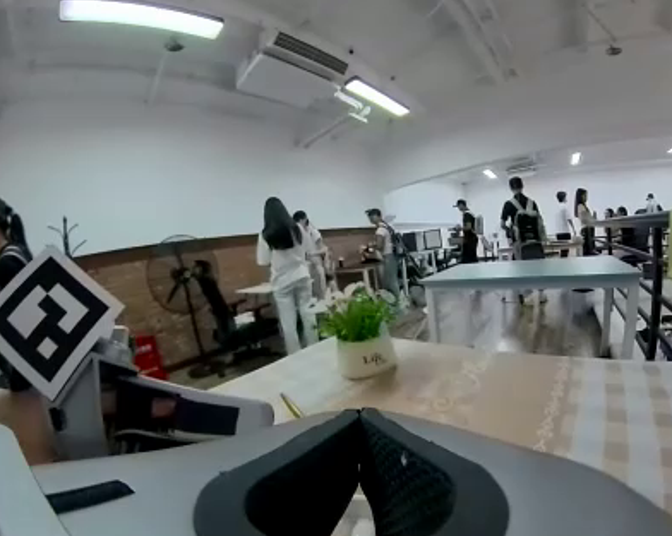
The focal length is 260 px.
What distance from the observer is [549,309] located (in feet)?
7.253

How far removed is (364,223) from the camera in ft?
13.342

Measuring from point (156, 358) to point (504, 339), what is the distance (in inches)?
124.35

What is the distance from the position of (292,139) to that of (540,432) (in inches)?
142.97

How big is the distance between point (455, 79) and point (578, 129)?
5.230ft

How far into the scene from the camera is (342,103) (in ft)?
9.404

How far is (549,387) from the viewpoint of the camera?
0.289 meters

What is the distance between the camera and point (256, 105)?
8.953 ft

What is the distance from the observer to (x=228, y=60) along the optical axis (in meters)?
1.991

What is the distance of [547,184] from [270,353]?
4596 millimetres

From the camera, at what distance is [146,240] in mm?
2242

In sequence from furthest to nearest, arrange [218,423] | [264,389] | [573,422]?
1. [264,389]
2. [573,422]
3. [218,423]

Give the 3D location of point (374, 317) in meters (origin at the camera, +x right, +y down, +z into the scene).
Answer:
(0.071, 0.092, 0.468)

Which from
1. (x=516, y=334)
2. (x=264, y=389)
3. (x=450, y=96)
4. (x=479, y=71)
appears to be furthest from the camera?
(x=450, y=96)

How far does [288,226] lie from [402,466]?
2.017 meters

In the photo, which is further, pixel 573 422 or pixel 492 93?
pixel 492 93

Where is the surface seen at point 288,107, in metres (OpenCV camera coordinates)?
(-0.591, -1.953, 2.879)

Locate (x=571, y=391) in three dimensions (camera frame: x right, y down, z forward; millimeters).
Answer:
(340, 176, 262)

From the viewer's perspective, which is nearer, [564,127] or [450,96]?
[564,127]

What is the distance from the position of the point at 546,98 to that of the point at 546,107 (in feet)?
0.349

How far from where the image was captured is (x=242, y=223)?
2871mm

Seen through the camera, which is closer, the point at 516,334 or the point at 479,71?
the point at 516,334

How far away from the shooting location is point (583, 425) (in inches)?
7.72
